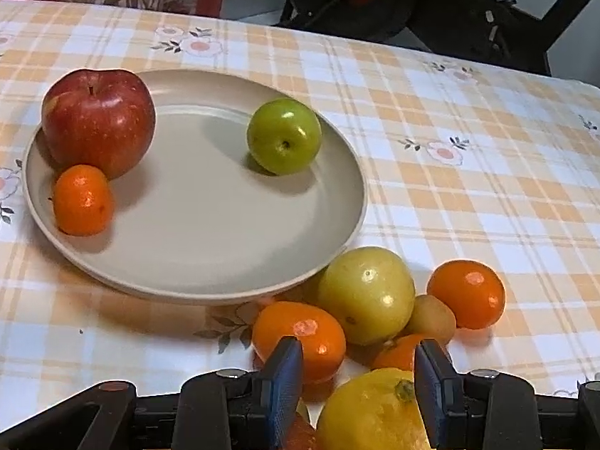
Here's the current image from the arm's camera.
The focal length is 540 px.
> How much is the width of the round green apple near [283, 136] (metres)? Format: JSON
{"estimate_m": 0.045}
> Given the orange-checked tablecloth near [581, 199] and the small tangerine near [82, 200], return the one closer to the camera. Format: JSON
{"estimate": "small tangerine"}
> How much distance lies between the round green apple near [283, 136] and the round beige plate near [225, 234], point to point (metres)? Format: JSON
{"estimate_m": 0.067}
> How far is the big red apple near [98, 122] located from the orange-checked tablecloth near [581, 199] (metres)? Format: JSON
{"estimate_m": 0.374}
> Let me know the depth of the round green apple near [283, 136]. Use metres. Format: JSON
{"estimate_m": 0.304}
